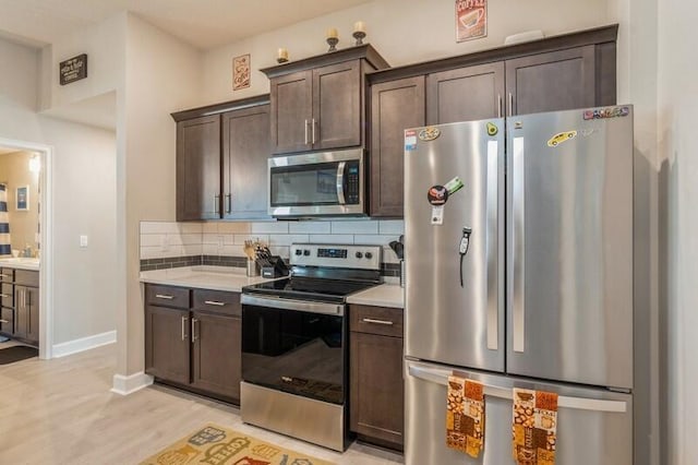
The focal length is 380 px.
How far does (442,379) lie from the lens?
1714 millimetres

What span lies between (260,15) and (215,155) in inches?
47.3

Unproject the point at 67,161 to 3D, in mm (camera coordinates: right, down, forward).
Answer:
(-2941, -745, 3959)

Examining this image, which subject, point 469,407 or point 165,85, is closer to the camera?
point 469,407

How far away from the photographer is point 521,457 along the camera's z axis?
1529 millimetres

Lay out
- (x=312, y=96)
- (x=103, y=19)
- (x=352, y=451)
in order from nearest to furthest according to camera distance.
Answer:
(x=352, y=451) → (x=312, y=96) → (x=103, y=19)

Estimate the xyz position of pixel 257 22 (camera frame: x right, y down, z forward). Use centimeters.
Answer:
(-77, -178, 322)

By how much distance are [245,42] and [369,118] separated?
1.78 metres

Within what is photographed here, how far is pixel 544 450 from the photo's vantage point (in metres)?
1.49

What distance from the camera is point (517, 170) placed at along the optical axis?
1590mm

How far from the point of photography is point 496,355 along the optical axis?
1616mm

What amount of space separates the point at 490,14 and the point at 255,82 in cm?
201

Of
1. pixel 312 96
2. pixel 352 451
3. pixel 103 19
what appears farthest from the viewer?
pixel 103 19

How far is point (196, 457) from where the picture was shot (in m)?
2.14

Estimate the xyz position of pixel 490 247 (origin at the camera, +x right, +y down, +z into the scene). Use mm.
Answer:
(605, 63, 1625)

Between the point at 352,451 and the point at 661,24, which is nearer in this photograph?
the point at 661,24

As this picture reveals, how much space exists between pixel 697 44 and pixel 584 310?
1014 millimetres

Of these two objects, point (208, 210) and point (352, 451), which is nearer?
point (352, 451)

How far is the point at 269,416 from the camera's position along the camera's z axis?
8.00ft

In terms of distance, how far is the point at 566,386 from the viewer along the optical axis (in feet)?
4.96

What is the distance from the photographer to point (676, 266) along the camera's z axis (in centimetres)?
149

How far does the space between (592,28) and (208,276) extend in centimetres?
311

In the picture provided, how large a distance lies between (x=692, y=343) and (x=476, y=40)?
214 centimetres
